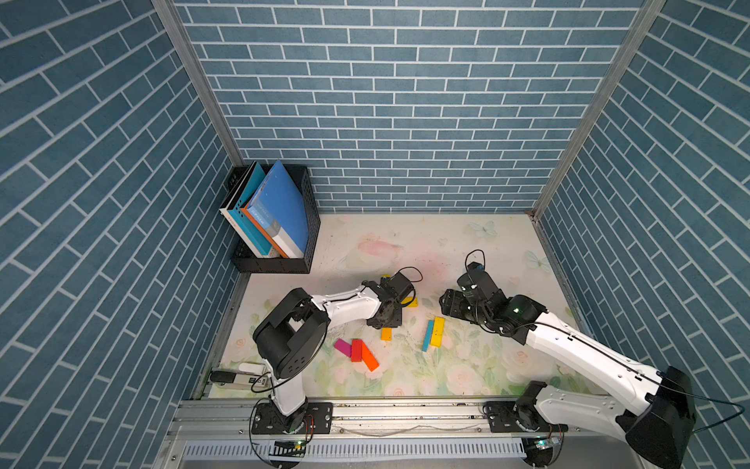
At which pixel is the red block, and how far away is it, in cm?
(357, 352), 84.3 cm
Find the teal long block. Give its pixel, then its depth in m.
(429, 330), 0.877 m
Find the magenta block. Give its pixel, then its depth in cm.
(340, 345), 87.2 cm
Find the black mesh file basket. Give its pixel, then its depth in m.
(244, 257), 1.053 m
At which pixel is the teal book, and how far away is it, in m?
(232, 208), 0.815 m
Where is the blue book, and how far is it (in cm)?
(279, 202), 98.1 cm
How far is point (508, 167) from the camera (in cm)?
110.2
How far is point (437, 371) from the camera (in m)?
0.834
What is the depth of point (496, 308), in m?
0.592
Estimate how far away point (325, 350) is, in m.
0.870
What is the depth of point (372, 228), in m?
1.194
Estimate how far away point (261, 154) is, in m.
1.048
